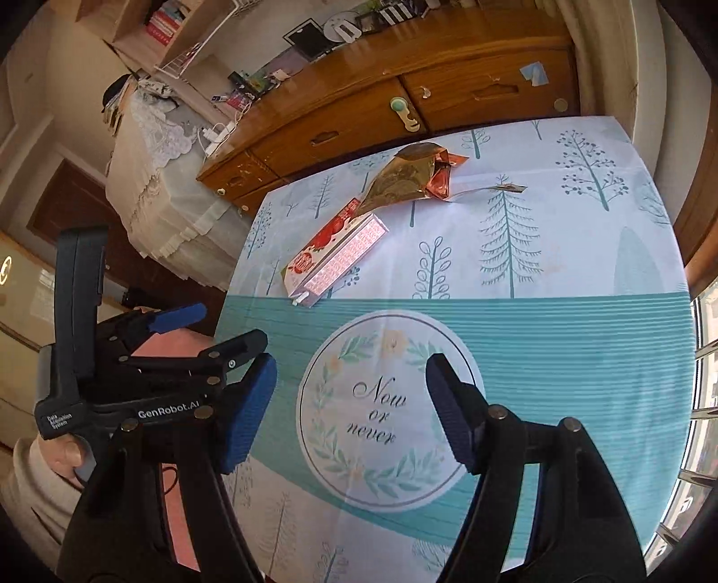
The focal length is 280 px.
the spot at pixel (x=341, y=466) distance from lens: 24.0 centimetres.
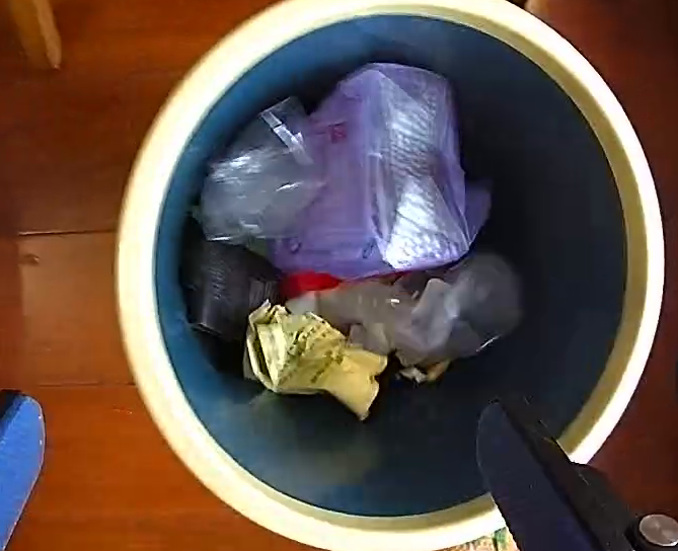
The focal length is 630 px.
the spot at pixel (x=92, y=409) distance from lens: 45.3 centimetres.
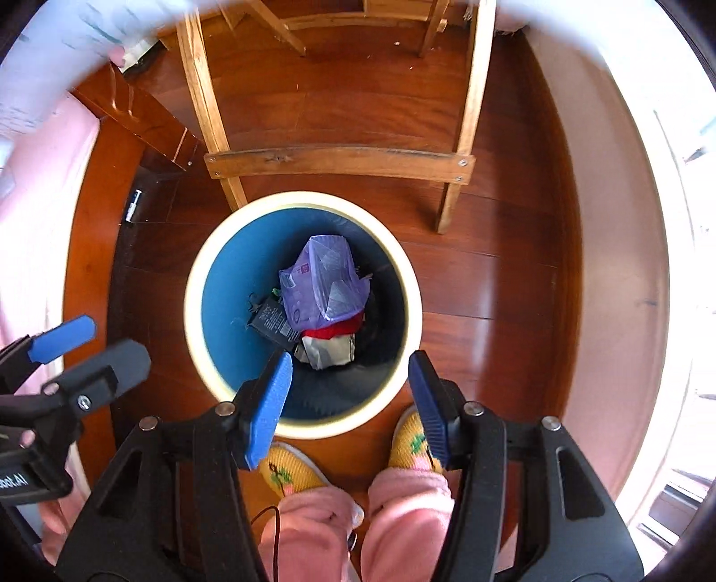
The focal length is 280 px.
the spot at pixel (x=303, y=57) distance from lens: 59.0 centimetres.
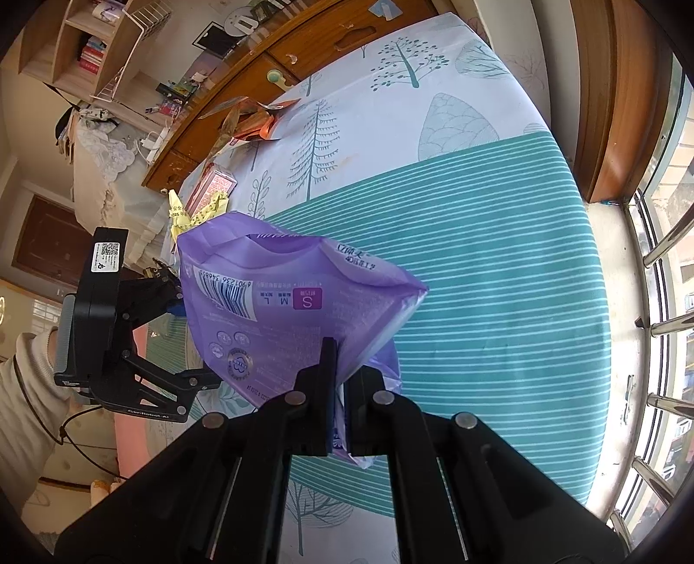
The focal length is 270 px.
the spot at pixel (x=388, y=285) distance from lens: 10.7 centimetres.
